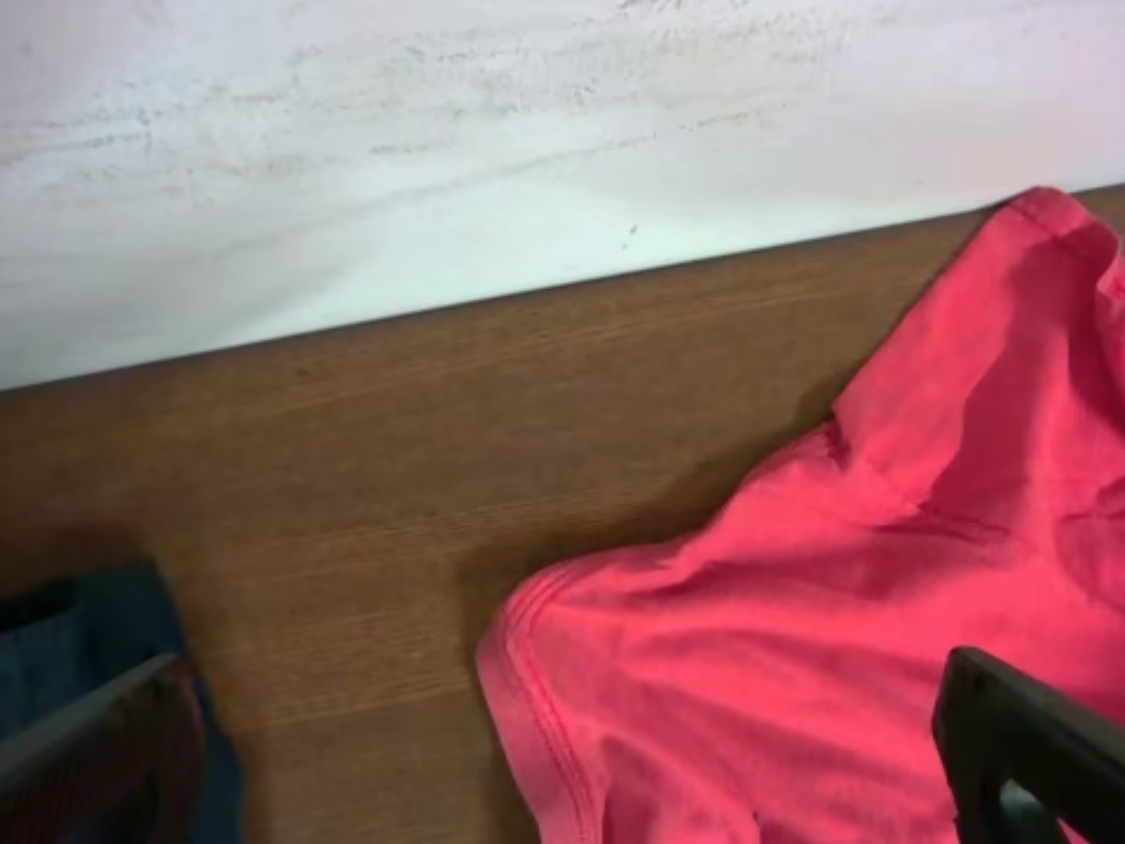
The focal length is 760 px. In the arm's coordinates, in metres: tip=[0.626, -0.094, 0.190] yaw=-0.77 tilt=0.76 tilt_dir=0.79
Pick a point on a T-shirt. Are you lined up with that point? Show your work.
T-shirt: pixel (1044, 502)
Spot straight below the gripper: (566, 672)
Offset right in the image ≈ 0.181 m
Offset up in the image ≈ 0.062 m
Image right, in the arm's axes = (cos(yaw), sin(yaw)) = (cos(-0.77), sin(-0.77)) = (0.718, -0.696)
Image up, in the arm's axes = (-sin(yaw), cos(yaw)) = (0.696, 0.718)
Move = offset right × image right + offset up × image up = 0.181 × (0.718, -0.696) + 0.062 × (0.696, 0.718) = (0.173, -0.081) m
Target = tip + move = (0.626, -0.094) + (0.173, -0.081) = (0.799, -0.175) m
Distance to move = √(0.173² + (-0.081)²) = 0.191 m
Lined up (within 0.02 m)? 0.191 ≥ 0.02, so no
